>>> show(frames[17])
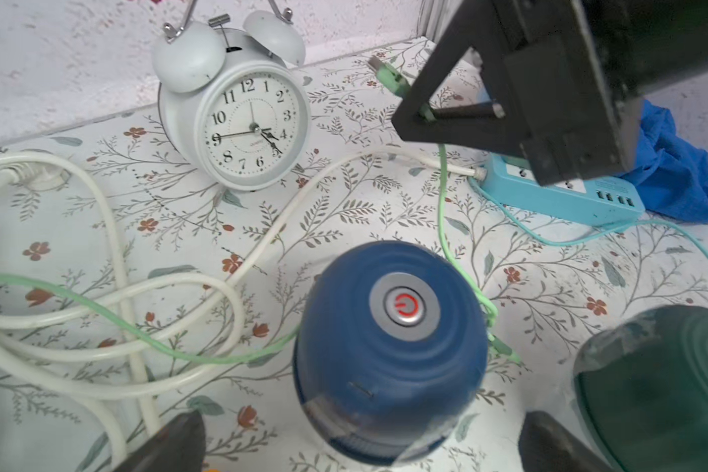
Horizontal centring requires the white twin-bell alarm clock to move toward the right.
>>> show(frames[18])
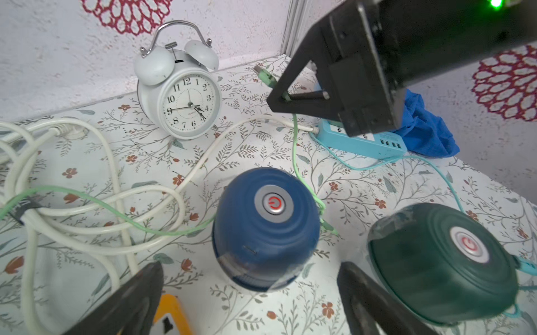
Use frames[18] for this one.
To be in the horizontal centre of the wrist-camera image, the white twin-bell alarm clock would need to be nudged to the right.
